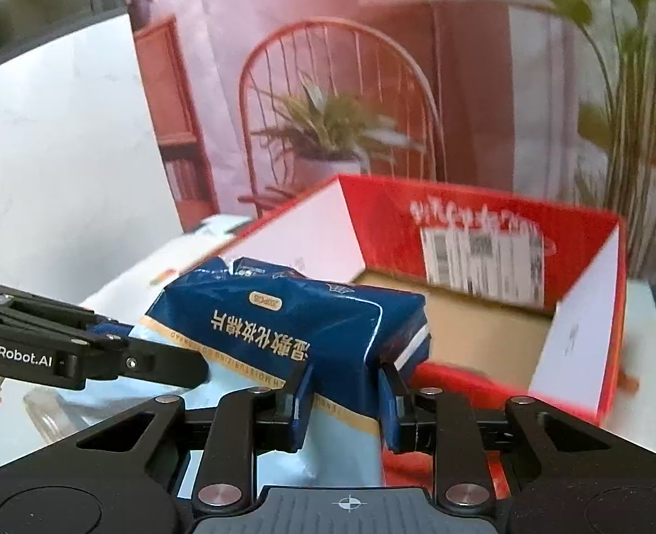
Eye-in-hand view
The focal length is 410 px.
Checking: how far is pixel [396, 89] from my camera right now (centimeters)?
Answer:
Approximately 60.9 centimeters.
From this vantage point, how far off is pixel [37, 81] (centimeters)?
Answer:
Approximately 93.1 centimeters.
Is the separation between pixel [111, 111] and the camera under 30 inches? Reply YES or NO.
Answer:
NO.
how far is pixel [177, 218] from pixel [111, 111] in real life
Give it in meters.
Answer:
Approximately 0.394 meters.
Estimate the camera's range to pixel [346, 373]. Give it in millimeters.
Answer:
Approximately 128 millimeters.
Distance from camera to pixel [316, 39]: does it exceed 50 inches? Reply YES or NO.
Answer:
NO.
